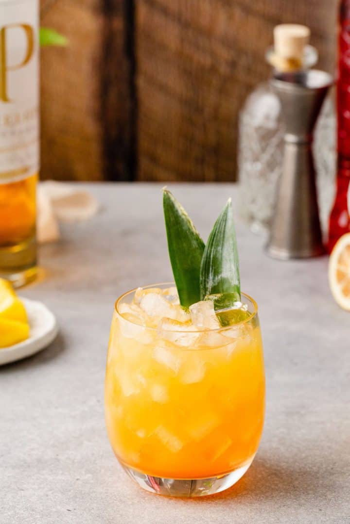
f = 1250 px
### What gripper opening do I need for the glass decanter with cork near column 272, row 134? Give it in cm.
7.8 centimeters

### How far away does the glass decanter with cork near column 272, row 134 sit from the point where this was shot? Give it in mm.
1022 millimeters

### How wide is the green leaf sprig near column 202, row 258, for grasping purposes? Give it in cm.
3.8 centimeters

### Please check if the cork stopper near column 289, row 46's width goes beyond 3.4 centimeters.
Nope

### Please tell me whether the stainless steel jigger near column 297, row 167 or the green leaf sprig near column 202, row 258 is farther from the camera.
The stainless steel jigger

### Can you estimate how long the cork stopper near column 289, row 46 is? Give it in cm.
3.7 centimeters

